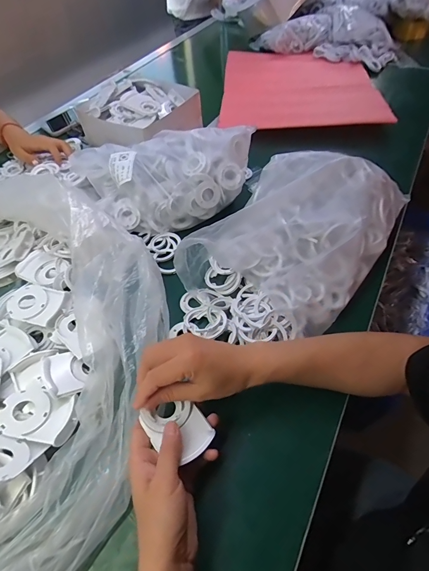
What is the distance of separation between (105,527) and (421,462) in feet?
1.340

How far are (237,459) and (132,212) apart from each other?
16.46 inches

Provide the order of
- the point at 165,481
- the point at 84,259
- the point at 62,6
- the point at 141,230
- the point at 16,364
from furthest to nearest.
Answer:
the point at 62,6 → the point at 141,230 → the point at 84,259 → the point at 16,364 → the point at 165,481

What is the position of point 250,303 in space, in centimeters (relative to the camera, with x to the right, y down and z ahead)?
(5.1, 2.5, 46.3)

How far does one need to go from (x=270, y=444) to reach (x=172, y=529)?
14.8 cm

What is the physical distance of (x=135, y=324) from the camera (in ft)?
1.296

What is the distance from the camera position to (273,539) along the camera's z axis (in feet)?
1.032

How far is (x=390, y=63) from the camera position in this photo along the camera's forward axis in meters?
0.924

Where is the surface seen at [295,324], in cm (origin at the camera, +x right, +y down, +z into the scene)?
(10.8, 5.3, 43.6)

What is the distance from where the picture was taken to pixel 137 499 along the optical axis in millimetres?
285

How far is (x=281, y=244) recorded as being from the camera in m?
0.485

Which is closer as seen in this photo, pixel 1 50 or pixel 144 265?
pixel 144 265

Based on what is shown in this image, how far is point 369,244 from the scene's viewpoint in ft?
1.598

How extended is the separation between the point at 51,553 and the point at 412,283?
35.37 inches

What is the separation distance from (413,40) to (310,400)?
1.210m

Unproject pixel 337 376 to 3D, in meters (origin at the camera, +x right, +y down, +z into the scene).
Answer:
(0.136, 0.101, 0.361)

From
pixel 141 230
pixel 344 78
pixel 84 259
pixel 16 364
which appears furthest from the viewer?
pixel 344 78

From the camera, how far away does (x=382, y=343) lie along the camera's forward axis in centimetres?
37.5

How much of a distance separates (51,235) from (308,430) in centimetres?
47.8

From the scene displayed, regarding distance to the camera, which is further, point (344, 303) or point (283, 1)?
point (283, 1)

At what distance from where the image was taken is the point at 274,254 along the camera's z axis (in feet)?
1.584

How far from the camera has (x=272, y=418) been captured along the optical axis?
0.389 m

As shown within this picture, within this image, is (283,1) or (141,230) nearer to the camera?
(141,230)
